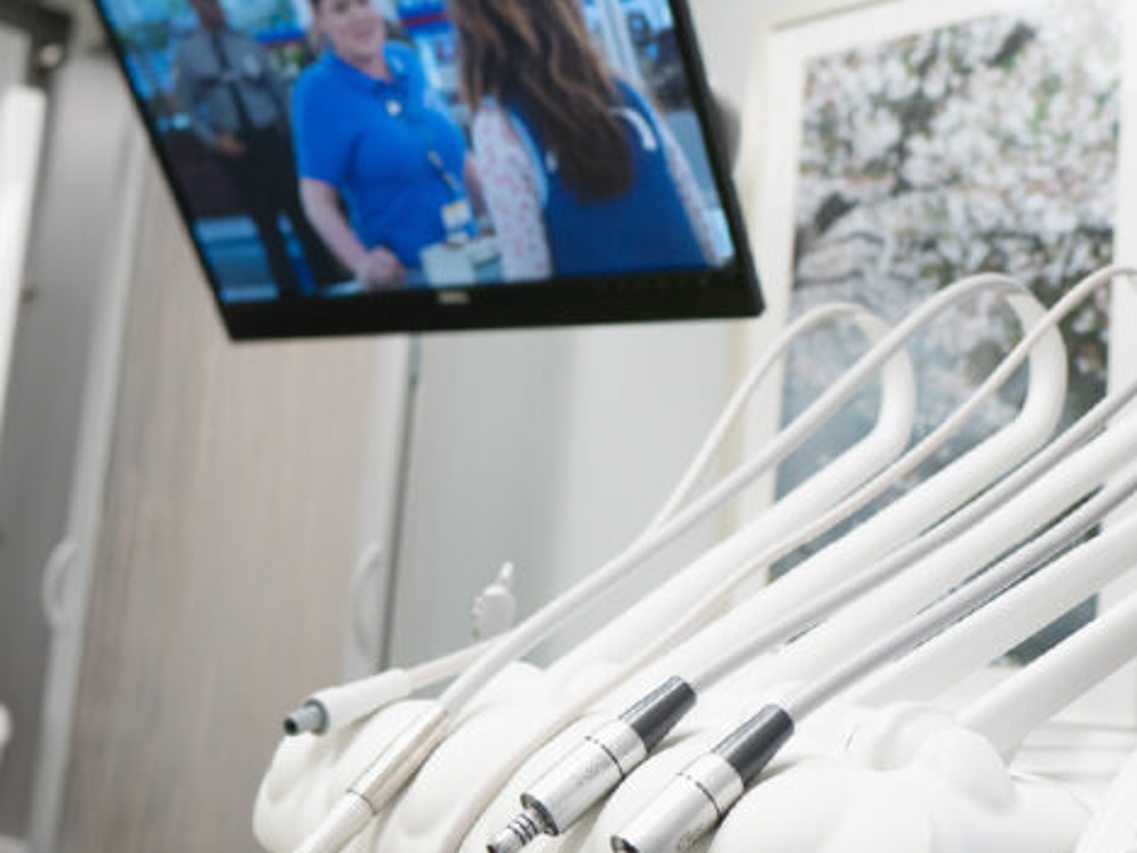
> What's the z-distance of point <241, 562> from the camera?
2.45 metres
> Work out how far the framed picture is from the camera's viewpoint.
2.11 metres
> From where this photo was taken, how far away is the television screen at <436, 95>?
1.66 metres
> how far the television screen at <436, 95> from the framed picture at <982, 166>
0.63 metres
> Tell me which of point <1077, 210> and point <666, 705> is more distant from the lens.
point <1077, 210>
> I want to know how far point <941, 88> is from the camera.
2.16 metres
